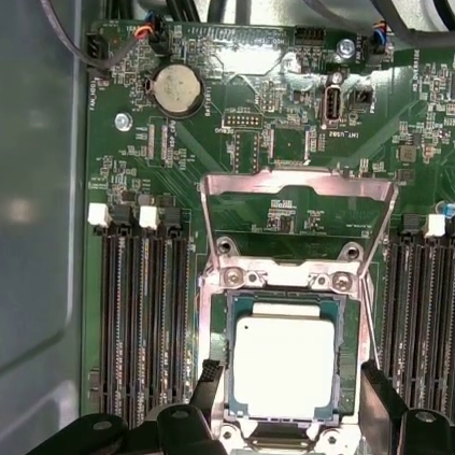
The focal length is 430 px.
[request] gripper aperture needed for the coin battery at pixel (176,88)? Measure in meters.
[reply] 0.024 m
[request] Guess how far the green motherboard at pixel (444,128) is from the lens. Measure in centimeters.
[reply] 18.5 cm
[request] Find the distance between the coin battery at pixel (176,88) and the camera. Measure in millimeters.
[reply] 179 mm
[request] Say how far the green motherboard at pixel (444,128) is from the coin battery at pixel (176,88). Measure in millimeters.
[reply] 116 mm
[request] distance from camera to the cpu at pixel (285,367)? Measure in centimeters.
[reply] 18.3 cm
